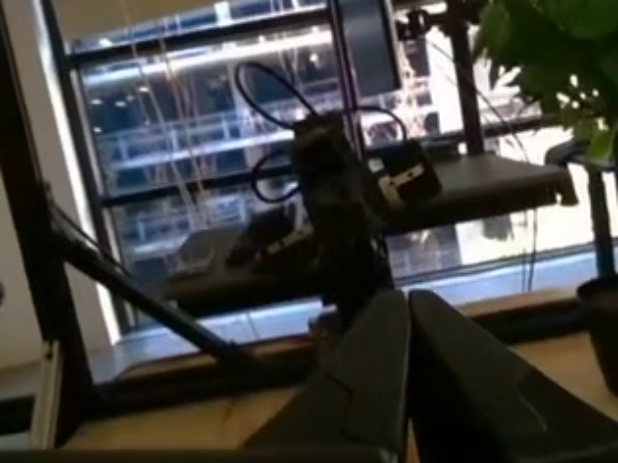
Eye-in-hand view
> Estimate depth: the spot at pixel (x=61, y=65). Give it in feet. Digits only.
11
> i need the depth for the spot at pixel (x=20, y=326)
Give it in feet. Digits only.
11
> is the spot at pixel (x=130, y=53) closer than 20 feet to the camera
Answer yes or no.
yes
> So is the spot at pixel (x=36, y=69) further from the camera than 16 feet, would you say? Answer yes or no.
no
> Guess how far the spot at pixel (x=104, y=124) is from the lens. Give it in feet. Digits only.
12
> Tell me how much more distant the spot at pixel (x=63, y=163) is than the spot at pixel (x=171, y=401). Give it in feet. Digits only.
9
> Quick check: how far is the spot at pixel (x=63, y=163) from the spot at pixel (x=171, y=401) (feet)? Digits only.
10
